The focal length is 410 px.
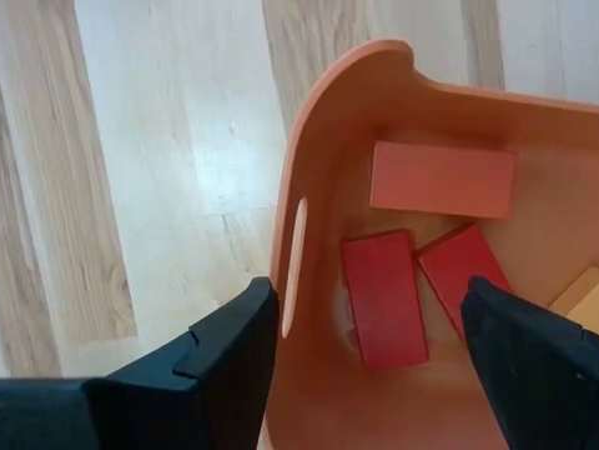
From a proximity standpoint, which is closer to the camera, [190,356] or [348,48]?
[190,356]

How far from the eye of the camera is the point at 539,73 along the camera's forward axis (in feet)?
0.58

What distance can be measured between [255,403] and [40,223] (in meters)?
0.17

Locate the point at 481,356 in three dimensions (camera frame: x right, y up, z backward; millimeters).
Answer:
(42, -31, -90)

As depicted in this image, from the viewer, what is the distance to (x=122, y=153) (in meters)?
0.20

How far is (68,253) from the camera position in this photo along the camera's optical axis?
0.20m

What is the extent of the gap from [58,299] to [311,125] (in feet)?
0.53

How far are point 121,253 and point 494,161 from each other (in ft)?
0.58

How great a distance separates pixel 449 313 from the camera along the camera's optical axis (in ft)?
0.60

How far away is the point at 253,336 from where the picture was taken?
0.08 m

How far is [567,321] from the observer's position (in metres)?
0.07

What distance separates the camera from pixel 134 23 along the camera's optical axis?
19.0 centimetres

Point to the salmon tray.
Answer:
(341, 139)

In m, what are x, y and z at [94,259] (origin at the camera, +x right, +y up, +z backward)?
(-0.098, -0.017, -0.202)

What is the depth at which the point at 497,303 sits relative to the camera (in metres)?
0.09

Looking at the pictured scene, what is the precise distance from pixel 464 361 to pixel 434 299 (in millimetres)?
36

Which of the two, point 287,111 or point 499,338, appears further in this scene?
point 287,111

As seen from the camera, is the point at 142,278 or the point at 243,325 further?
the point at 142,278
